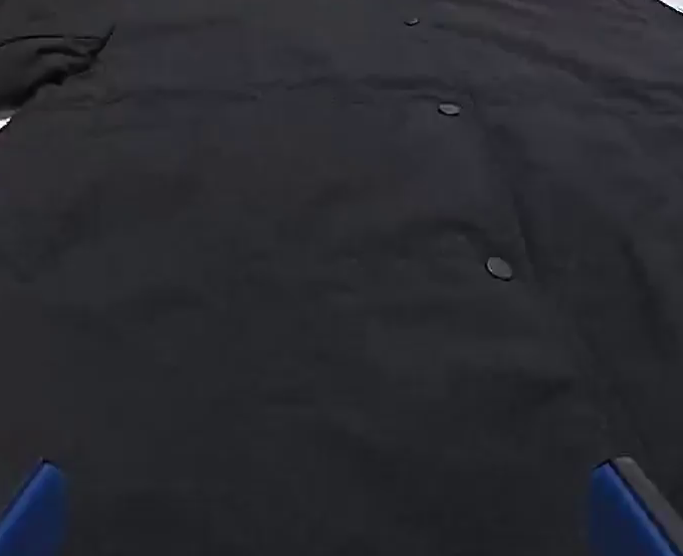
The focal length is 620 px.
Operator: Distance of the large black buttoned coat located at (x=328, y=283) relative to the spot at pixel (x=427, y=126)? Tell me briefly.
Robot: They're about 15cm apart.
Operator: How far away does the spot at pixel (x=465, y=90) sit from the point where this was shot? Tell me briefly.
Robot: 41cm, roughly.
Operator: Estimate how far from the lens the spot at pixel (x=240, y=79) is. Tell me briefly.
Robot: About 41cm from the camera.
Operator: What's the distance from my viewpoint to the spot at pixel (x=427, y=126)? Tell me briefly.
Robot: Close to 37cm.
